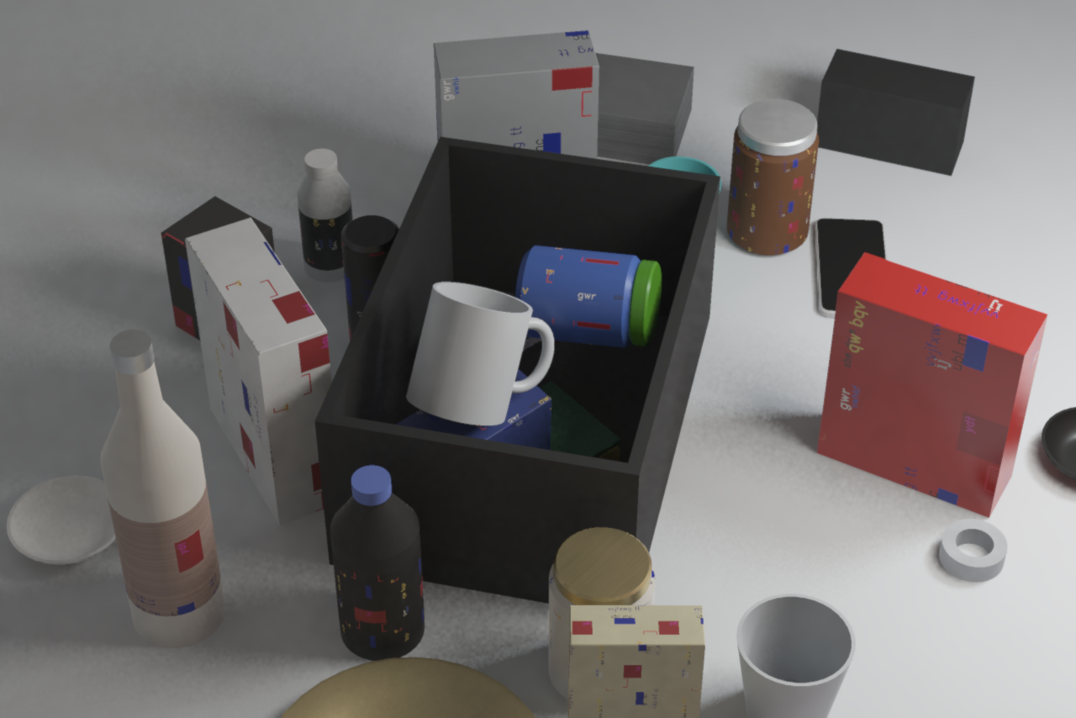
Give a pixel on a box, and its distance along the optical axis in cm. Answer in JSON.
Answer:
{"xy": [928, 382], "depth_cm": 174.0}

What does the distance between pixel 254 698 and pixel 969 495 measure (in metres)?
0.63

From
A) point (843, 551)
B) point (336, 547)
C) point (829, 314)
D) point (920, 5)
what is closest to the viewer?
point (336, 547)

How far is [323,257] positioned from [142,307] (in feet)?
0.59

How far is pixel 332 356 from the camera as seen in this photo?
76.81 inches

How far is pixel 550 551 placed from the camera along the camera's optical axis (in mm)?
1687

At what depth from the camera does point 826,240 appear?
206.2cm

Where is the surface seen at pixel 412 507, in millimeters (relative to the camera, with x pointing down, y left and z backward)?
(120, 101, -1690)

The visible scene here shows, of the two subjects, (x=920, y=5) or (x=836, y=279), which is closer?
(x=836, y=279)

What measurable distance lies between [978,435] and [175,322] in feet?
2.47

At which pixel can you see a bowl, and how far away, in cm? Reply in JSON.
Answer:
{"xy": [62, 520], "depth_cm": 179.5}

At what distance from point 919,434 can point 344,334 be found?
1.802ft

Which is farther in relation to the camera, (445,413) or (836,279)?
(836,279)

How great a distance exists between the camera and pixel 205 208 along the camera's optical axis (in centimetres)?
192.8

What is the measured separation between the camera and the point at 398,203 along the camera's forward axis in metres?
2.12

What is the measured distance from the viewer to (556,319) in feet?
5.74

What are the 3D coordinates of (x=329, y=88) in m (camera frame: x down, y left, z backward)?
(-0.292, 0.226, -2.261)

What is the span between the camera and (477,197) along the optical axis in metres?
1.94

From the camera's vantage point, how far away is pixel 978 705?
1.66 metres
